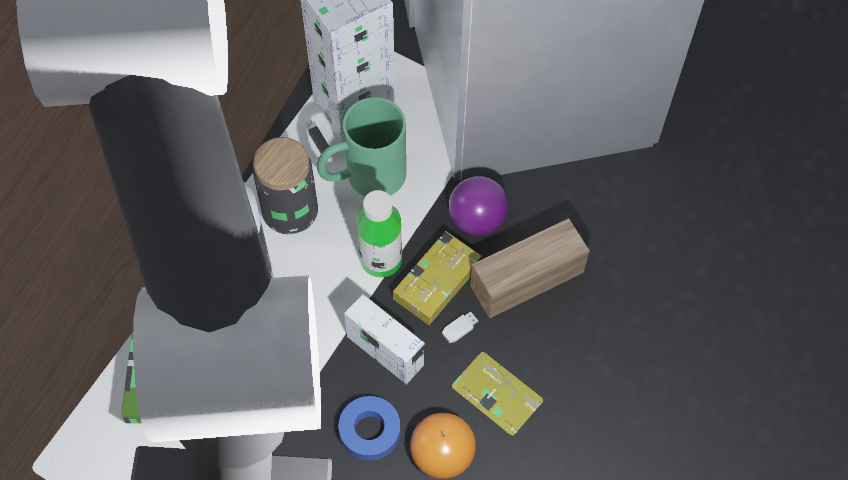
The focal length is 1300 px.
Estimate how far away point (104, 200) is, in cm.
232.3
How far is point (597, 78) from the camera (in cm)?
137.0
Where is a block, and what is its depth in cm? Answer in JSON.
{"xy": [529, 268], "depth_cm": 140.0}
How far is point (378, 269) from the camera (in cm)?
143.5
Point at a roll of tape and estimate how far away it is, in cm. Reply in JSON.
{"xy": [361, 412], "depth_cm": 136.6}
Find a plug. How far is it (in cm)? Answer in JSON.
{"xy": [459, 327], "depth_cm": 142.2}
